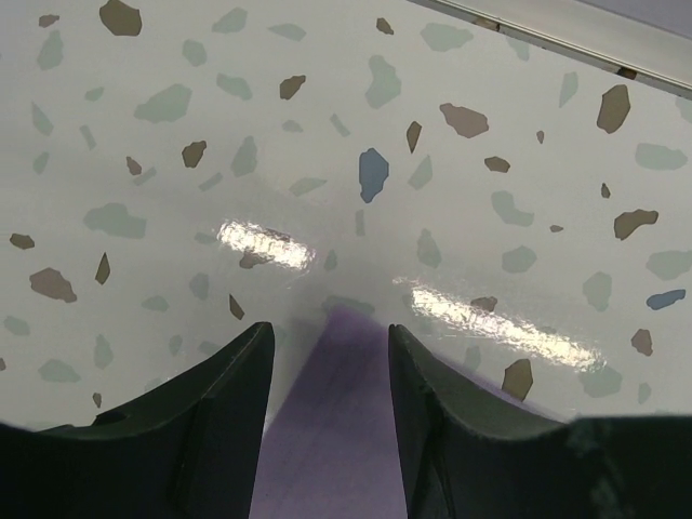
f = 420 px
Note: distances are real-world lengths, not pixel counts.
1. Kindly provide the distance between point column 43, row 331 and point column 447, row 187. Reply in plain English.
Straight line: 17.7 cm.
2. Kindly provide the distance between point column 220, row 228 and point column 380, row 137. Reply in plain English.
Straight line: 7.5 cm.
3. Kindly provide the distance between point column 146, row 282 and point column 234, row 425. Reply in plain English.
Straight line: 10.0 cm.
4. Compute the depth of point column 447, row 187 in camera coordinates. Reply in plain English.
17.2 cm or so.
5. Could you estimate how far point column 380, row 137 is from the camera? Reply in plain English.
Estimated at 17.2 cm.
